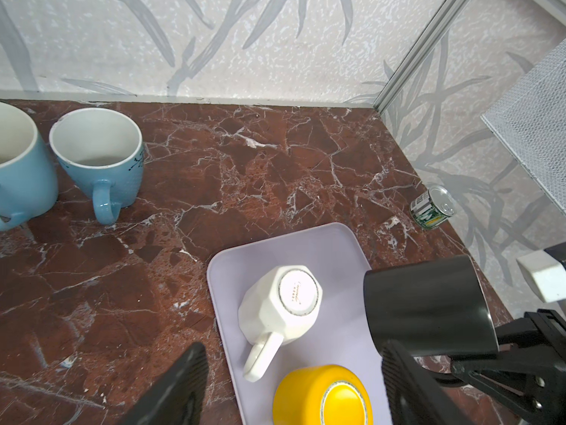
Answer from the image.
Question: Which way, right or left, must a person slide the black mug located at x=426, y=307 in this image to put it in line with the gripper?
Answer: left

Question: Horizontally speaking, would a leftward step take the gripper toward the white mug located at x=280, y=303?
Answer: yes

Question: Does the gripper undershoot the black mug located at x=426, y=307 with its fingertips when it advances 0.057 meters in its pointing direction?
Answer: yes

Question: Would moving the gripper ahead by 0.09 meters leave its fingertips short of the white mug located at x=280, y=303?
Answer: yes

